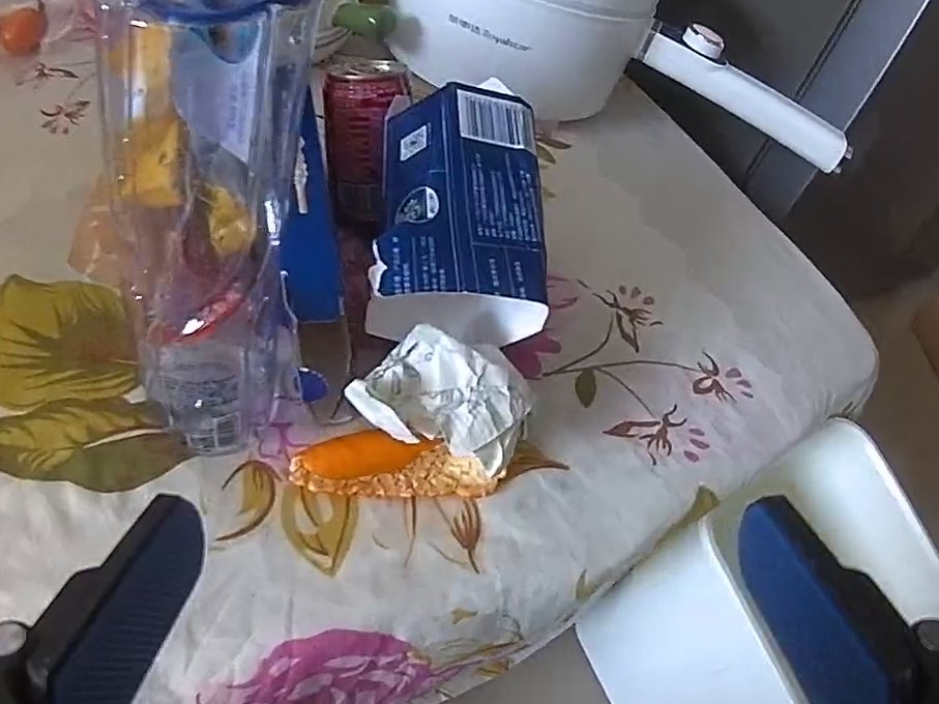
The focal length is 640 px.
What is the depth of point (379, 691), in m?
0.24
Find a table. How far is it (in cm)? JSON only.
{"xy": [599, 332], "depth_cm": 37.6}
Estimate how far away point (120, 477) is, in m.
0.24
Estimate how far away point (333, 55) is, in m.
0.49
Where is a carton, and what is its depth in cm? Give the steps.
Location: (462, 188)
Edge pixels: (382, 208), (544, 218)
Apparent span = sqrt((544 - 382)^2 + (218 - 208)^2) = 162 px
Actual span ≈ 7.1 cm
Distance from the camera = focal length * actual span / apparent span = 640 * 7.1 / 162 = 28.0 cm
